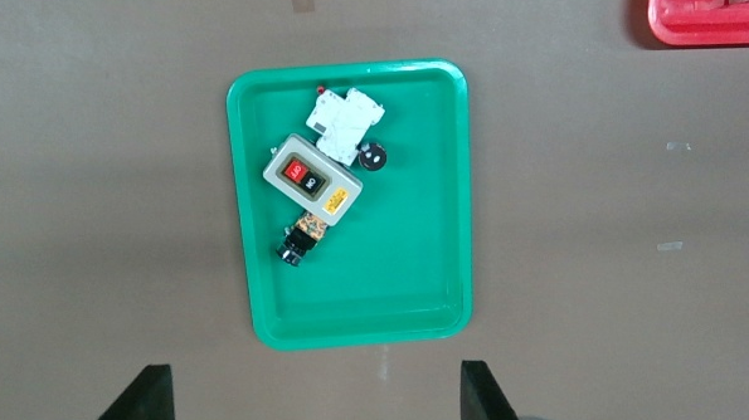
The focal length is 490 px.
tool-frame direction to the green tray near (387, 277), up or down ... Down
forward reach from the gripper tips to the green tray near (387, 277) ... 43.4 cm
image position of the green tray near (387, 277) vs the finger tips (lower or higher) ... Higher
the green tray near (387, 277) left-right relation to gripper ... Right
